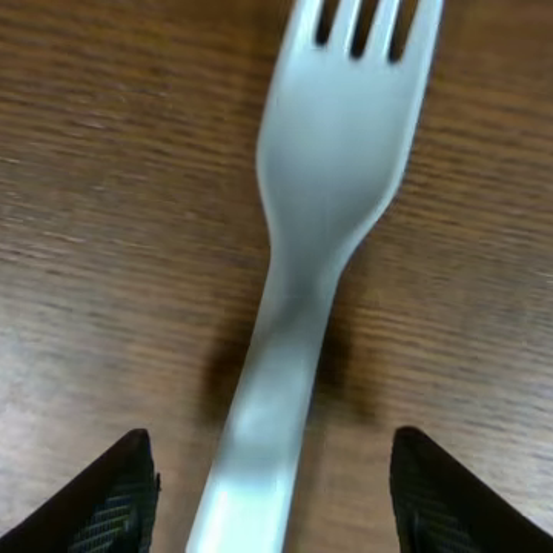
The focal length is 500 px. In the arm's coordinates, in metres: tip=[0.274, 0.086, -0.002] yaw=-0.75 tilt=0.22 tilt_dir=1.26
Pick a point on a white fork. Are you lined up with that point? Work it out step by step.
White fork: pixel (343, 102)
Spot straight below the gripper: (272, 454)
Offset right in the image ≈ 0.011 m
Offset up in the image ≈ 0.063 m
Image right, in the arm's axes = (cos(yaw), sin(yaw)) = (cos(-0.75), sin(-0.75)) = (0.732, -0.682)
Image up, in the arm's axes = (-sin(yaw), cos(yaw)) = (0.682, 0.732)
Move = offset right × image right + offset up × image up = 0.011 × (0.732, -0.682) + 0.063 × (0.682, 0.732) = (0.051, 0.039) m
Goal = tip + move = (0.274, 0.086) + (0.051, 0.039) = (0.325, 0.125) m
Distance to move = √(0.051² + 0.039²) = 0.064 m
Lined up (within 0.02 m)? 0.064 ≥ 0.02, so no
